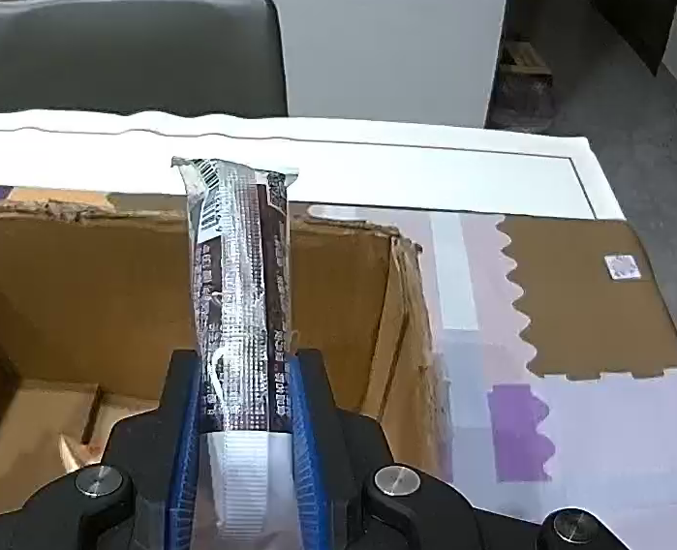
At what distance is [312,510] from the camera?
0.082m

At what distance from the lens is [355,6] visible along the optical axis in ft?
4.023

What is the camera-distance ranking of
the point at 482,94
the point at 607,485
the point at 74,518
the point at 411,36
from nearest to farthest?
the point at 74,518 → the point at 607,485 → the point at 411,36 → the point at 482,94

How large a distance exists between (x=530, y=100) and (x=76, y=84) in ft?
4.491

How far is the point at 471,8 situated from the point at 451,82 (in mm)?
195

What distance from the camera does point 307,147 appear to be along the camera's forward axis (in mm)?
547

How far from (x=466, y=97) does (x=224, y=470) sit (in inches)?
55.20

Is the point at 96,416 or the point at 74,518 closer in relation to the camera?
the point at 74,518

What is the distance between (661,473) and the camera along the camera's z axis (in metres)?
0.325

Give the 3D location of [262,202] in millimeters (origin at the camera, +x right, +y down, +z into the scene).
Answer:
(-16, -16, 129)

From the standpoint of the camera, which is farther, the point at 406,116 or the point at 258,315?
the point at 406,116

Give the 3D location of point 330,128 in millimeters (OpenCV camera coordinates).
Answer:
(-6, -142, 572)

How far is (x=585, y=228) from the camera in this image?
48.6 centimetres

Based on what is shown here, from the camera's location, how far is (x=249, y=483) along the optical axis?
0.103m

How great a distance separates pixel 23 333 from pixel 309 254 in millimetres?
174

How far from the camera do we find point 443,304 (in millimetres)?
418

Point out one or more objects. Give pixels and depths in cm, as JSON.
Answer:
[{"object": "long dark snack bar", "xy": [241, 295], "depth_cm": 11.7}, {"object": "box", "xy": [138, 265], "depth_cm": 25.7}]

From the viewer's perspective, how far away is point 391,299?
25.1 cm
